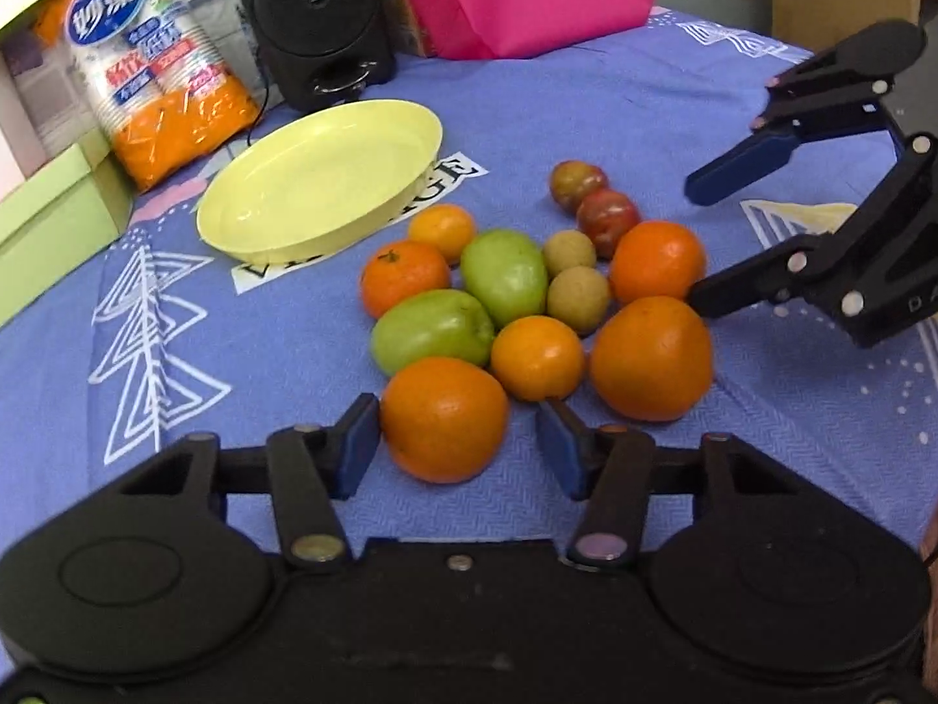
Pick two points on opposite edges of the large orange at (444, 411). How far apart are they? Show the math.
True size: about 4.1 cm
Endpoints: (444, 357), (444, 483)
Apparent size = 483 - 357 = 126 px
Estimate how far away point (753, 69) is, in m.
0.35
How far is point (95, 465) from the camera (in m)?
0.18
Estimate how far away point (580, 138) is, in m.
0.31
